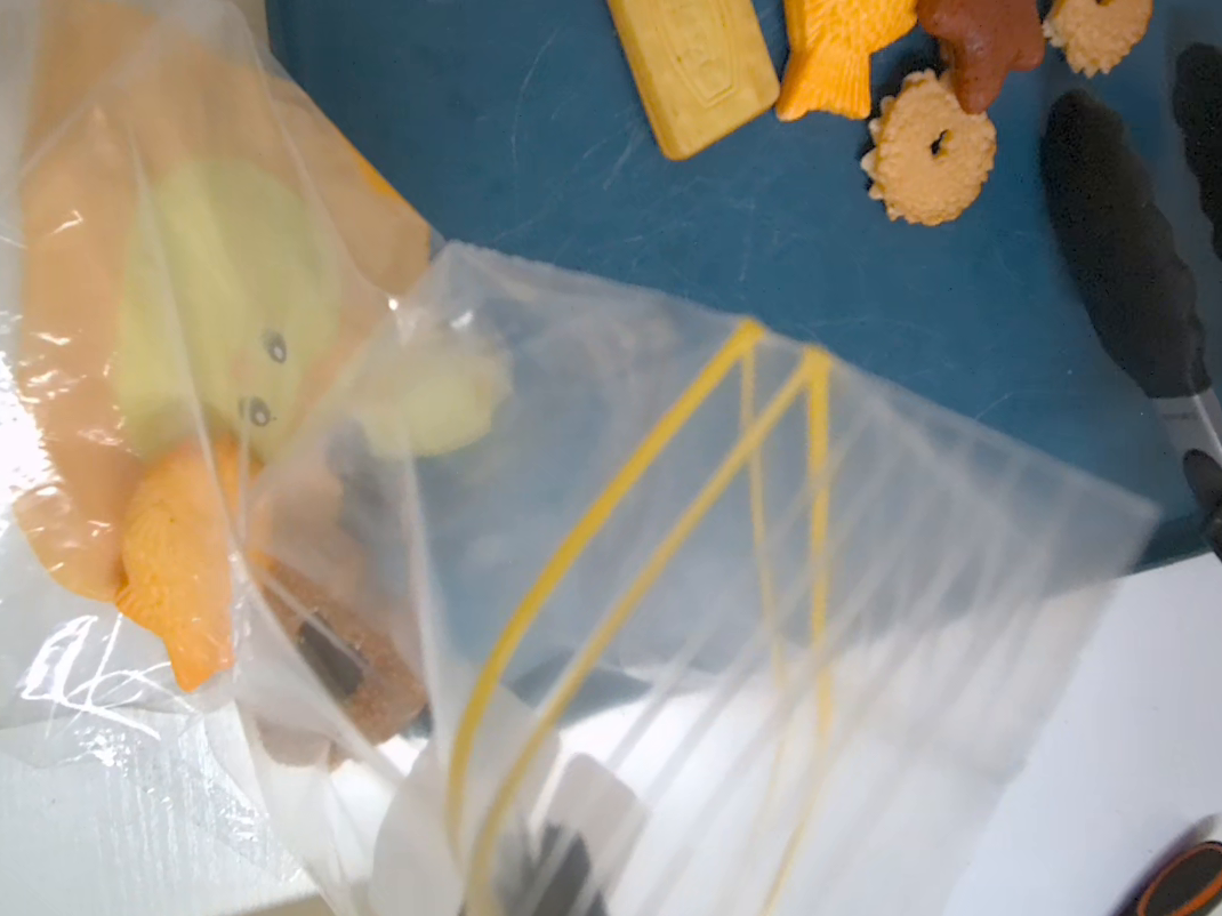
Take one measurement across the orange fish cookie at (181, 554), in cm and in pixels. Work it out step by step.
Physical size ≈ 5.1 cm
Edge pixels: (169, 657), (196, 439)
Size in pixels = √((196 − 169)² + (657 − 439)²) = 220 px
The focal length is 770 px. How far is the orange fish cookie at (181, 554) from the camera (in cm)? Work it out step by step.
Depth = focal length × physical size ÷ size in pixels = 770 × 5.1 ÷ 220 = 17.8 cm
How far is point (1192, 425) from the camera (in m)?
0.256
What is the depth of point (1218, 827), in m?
0.381
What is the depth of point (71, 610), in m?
0.184
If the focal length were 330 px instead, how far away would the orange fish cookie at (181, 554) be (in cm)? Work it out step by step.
Depth = focal length × physical size ÷ size in pixels = 330 × 5.1 ÷ 220 = 7.6 cm
